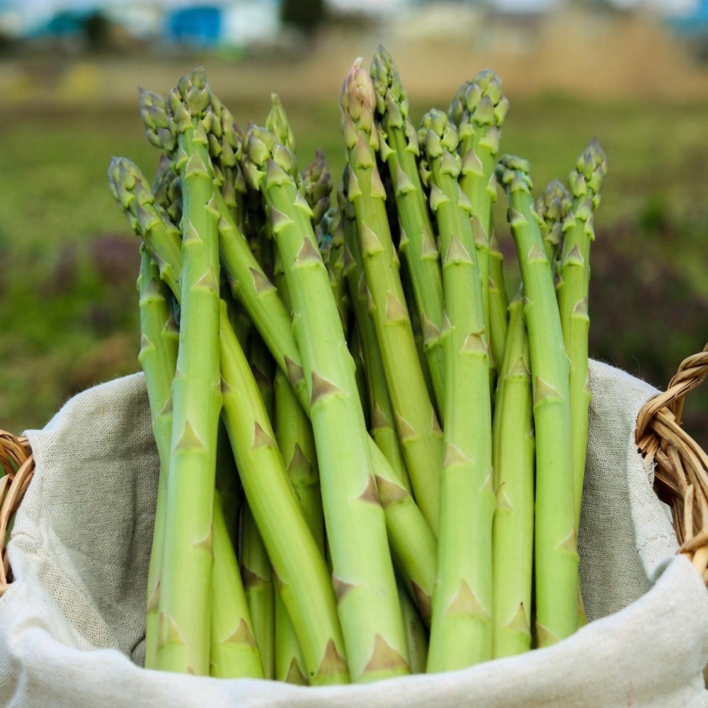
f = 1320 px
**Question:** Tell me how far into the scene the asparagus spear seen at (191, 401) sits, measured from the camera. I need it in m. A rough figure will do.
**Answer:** The depth is 0.46 m.

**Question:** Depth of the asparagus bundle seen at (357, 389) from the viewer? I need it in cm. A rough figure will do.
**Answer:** Depth: 47 cm.

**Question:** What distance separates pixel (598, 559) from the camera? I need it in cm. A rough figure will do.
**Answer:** 53 cm.

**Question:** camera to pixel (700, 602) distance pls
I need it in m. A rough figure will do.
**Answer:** Maybe 0.42 m.

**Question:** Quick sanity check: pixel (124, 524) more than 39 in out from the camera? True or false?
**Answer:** False

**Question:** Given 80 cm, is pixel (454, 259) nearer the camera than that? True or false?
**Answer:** True

